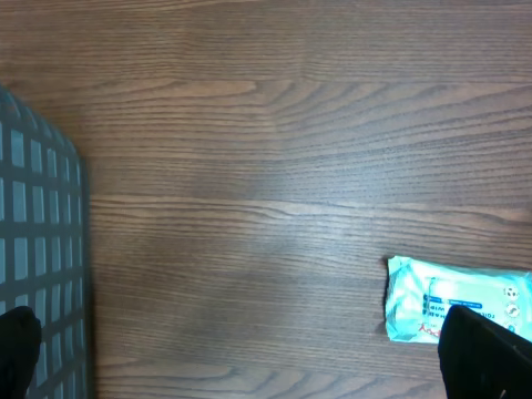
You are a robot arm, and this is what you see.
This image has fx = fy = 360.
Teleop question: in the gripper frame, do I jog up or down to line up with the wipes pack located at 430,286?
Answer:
Down.
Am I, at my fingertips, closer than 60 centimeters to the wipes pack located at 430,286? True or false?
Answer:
True.
